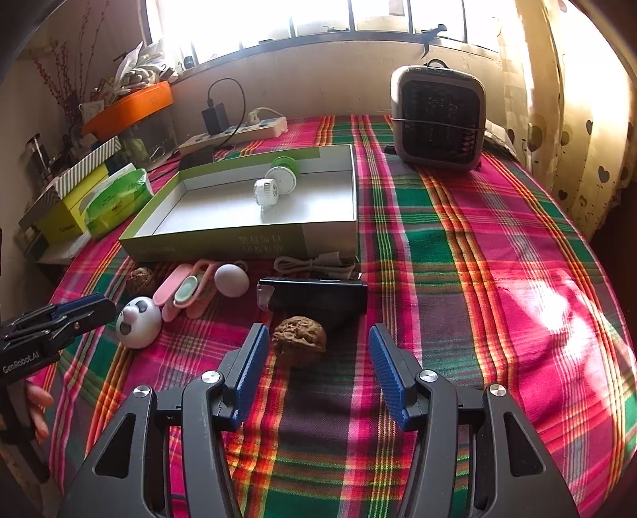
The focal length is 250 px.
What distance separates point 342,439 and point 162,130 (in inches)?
29.81

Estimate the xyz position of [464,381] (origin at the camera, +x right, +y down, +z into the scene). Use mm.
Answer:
(83, 64, 109)

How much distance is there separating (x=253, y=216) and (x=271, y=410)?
0.597ft

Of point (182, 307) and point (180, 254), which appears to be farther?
point (180, 254)

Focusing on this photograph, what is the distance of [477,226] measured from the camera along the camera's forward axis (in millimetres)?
192

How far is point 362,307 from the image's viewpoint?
0.13 meters

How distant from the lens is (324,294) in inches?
5.42

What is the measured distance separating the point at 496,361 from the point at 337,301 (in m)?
0.11

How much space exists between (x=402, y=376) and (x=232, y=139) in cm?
51.0

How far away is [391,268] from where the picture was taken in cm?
17.2

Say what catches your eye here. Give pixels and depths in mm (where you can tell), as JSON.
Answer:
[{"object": "pale egg", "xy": [232, 280], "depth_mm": 163}, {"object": "pink clip", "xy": [183, 293], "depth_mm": 155}, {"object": "walnut", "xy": [299, 339], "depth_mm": 124}, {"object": "coiled grey cable", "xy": [315, 265]}, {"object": "plaid tablecloth", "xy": [478, 247], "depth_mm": 175}]

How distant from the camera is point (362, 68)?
42.3 centimetres

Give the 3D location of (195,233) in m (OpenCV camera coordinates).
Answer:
(-0.098, -0.027, 0.179)

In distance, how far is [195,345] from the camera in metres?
0.15

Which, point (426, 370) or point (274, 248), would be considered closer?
point (426, 370)

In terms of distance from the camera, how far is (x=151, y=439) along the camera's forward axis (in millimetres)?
46

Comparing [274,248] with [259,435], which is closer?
[259,435]

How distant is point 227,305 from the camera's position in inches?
6.74
